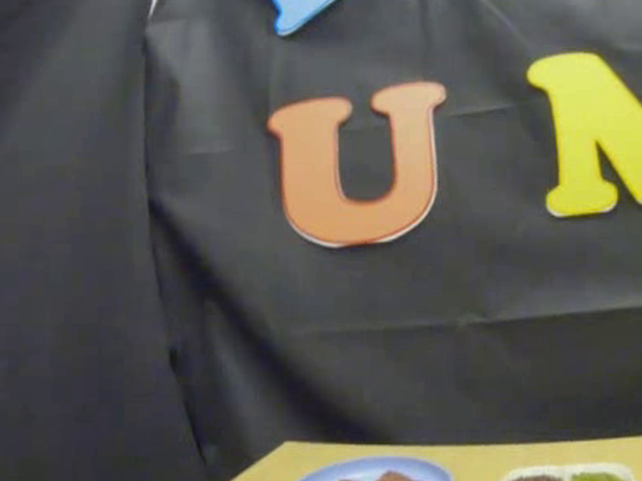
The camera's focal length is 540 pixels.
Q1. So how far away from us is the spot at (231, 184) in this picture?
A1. 94.7 cm

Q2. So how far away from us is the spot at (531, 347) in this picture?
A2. 79.3 cm

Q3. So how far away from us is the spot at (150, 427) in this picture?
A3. 84.7 cm

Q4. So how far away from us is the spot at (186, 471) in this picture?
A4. 87.1 cm

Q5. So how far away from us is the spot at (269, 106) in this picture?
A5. 98.4 cm

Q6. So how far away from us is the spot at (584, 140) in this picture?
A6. 78.4 cm

